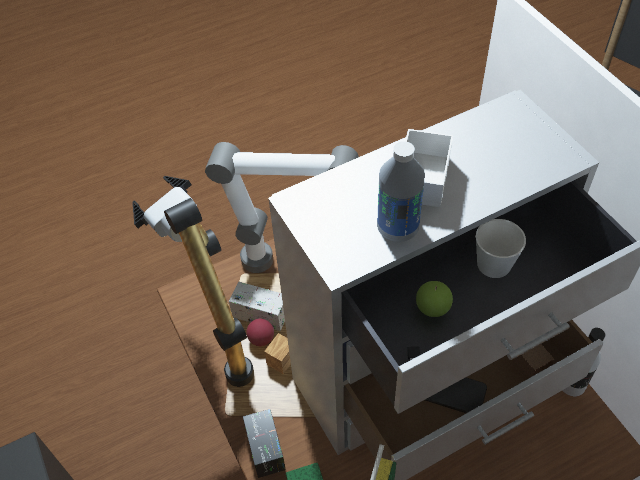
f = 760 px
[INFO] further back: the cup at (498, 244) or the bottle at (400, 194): The cup
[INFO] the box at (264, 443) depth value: 1.62 meters
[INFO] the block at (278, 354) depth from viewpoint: 1.76 meters
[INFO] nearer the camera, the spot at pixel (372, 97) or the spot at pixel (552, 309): The spot at pixel (552, 309)
